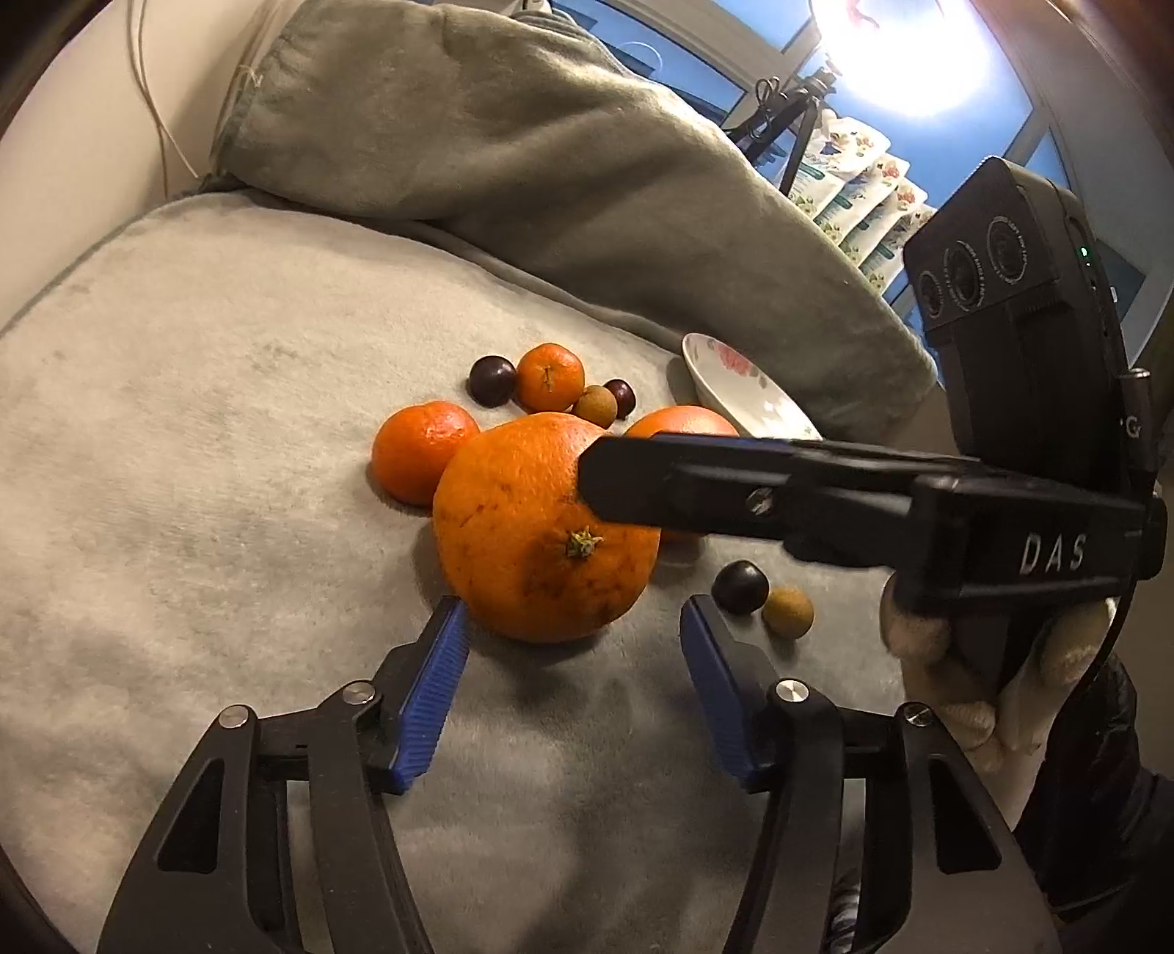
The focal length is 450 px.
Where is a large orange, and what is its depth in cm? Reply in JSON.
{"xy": [543, 528], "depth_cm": 11.4}
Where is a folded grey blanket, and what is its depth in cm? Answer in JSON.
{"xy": [455, 132], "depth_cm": 24.2}
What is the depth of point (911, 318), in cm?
125.8
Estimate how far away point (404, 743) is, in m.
0.066
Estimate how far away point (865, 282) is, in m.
0.379
